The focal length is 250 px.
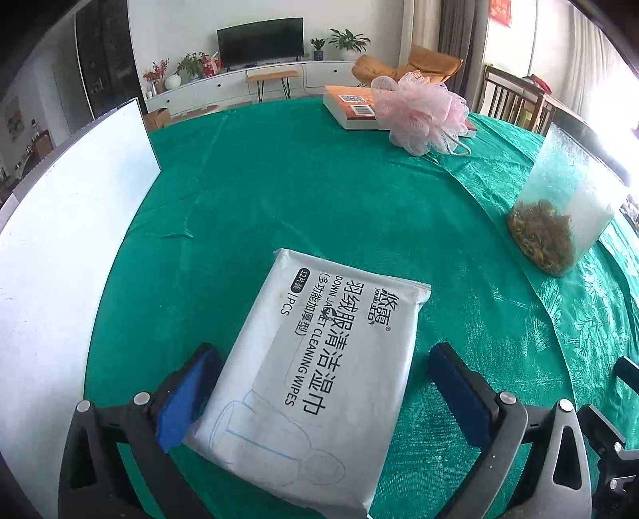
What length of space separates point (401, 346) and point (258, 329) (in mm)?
59

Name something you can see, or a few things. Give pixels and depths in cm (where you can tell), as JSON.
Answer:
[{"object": "long white sideboard", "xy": [239, 86], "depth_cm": 187.0}, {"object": "orange lounge chair", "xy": [415, 66]}, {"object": "television", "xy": [260, 40]}]

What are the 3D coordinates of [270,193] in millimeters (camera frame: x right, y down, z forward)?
(-42, -64, 185)

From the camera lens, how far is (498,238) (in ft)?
0.523

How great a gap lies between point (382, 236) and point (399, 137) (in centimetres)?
14.6

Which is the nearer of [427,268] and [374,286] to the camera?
[374,286]

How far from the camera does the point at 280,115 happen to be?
0.307 m

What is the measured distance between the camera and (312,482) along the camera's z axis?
0.063m

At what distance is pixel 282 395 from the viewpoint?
0.083 m

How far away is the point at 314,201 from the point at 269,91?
2.620m

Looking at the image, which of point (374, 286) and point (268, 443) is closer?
point (268, 443)

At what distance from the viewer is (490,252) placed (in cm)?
15.1

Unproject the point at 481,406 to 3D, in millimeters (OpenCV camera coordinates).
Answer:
(52, 44, 61)

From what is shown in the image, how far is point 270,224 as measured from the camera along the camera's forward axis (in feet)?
0.539

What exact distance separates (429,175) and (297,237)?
0.474ft

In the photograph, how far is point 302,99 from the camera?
1.181 ft

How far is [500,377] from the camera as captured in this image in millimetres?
100

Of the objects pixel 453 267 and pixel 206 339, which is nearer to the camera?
pixel 206 339
